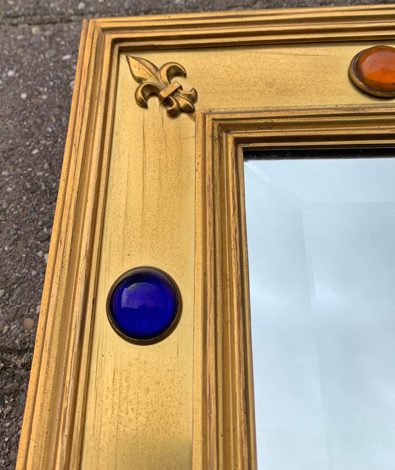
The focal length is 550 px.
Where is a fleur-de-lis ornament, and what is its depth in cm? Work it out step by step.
Pixel: (161, 85)
Edges: (126, 56), (194, 109)
Size in pixels = sqrt((194 - 126)^2 + (109 - 56)^2) = 86 px
True size: about 5.1 cm
Distance = focal length * true size / size in pixels = 550 * 5.1 / 86 = 32.6 cm
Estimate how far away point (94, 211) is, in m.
0.300
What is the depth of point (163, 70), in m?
0.332
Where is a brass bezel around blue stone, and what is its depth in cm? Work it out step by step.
Pixel: (144, 305)
Edges: (136, 344), (151, 267)
Size in pixels = sqrt((151 - 136)^2 + (344 - 267)^2) = 78 px
True size: about 4.0 cm
Distance = focal length * true size / size in pixels = 550 * 4.0 / 78 = 28.2 cm
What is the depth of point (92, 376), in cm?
27.5
